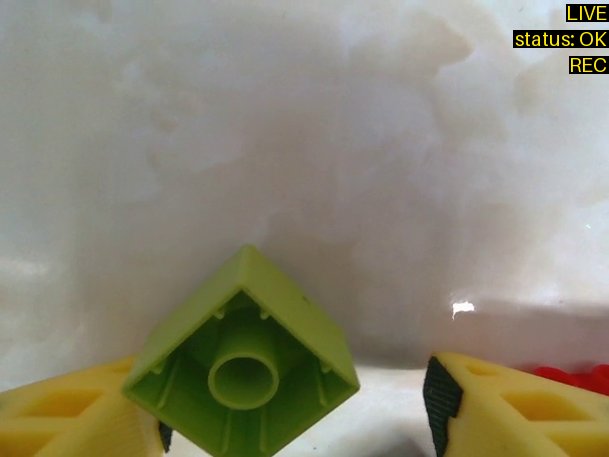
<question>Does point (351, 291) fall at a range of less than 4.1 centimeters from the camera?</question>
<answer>No.</answer>
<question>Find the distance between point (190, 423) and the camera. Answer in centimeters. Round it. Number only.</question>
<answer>7</answer>
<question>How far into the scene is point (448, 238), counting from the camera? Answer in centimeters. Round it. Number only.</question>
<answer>9</answer>
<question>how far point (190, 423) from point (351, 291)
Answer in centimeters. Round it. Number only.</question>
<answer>4</answer>
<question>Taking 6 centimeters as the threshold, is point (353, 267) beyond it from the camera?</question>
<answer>Yes.</answer>
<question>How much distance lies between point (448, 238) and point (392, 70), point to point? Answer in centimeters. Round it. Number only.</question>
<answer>4</answer>
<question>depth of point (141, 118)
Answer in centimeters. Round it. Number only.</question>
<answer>7</answer>
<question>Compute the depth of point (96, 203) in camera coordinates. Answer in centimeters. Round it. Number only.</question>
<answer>8</answer>
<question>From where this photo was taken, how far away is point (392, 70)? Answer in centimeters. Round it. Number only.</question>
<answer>7</answer>
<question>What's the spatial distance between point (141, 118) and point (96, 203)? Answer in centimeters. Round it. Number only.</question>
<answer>2</answer>
